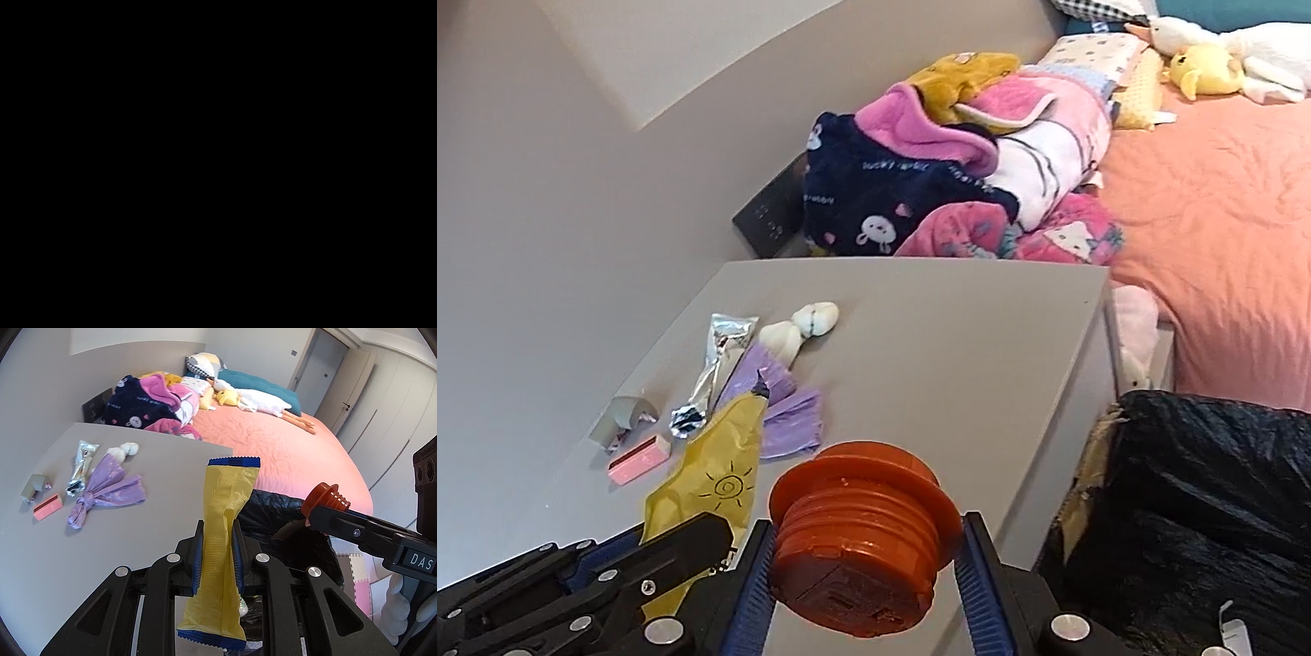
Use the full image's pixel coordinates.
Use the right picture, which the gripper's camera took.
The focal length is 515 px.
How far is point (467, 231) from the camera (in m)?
0.396
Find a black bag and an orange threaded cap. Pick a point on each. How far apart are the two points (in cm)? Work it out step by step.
Black bag: at (1285, 509), depth ~ 31.9 cm
Orange threaded cap: at (855, 552), depth ~ 9.5 cm
Offset across the image ~ 35.8 cm
Depth offset = 31.9 - 9.5 = 22.4 cm
Straight-line distance = sqrt(offset across the image**2 + depth offset**2) = sqrt(35.8**2 + 22.4**2) = 42.2 cm
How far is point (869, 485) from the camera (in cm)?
10.6
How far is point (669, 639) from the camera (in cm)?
7.1
